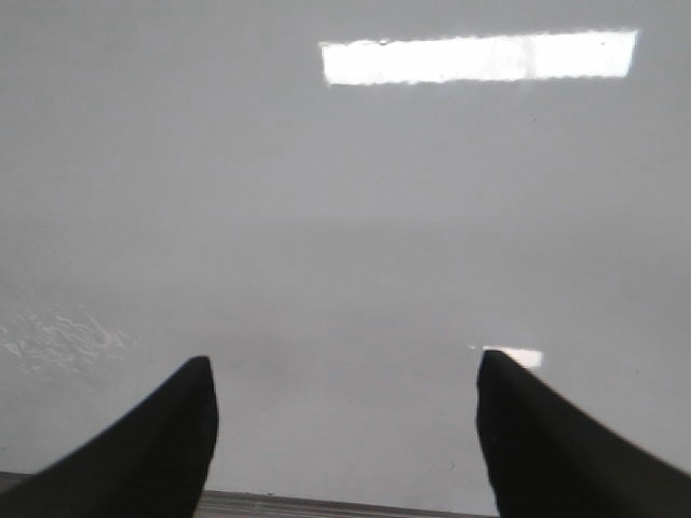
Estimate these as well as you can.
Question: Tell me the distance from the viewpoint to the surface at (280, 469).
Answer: I'd say 31.2 cm.

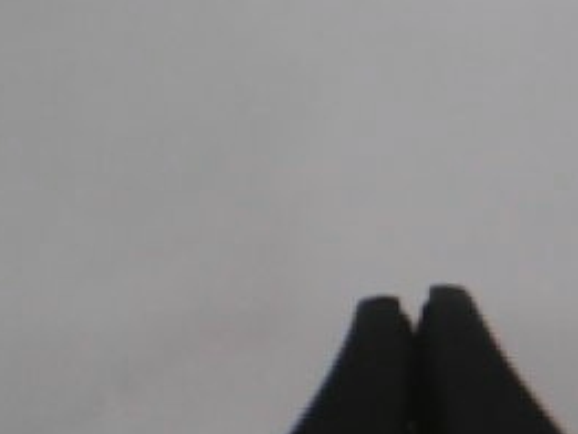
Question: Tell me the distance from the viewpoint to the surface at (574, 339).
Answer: I'd say 26.9 cm.

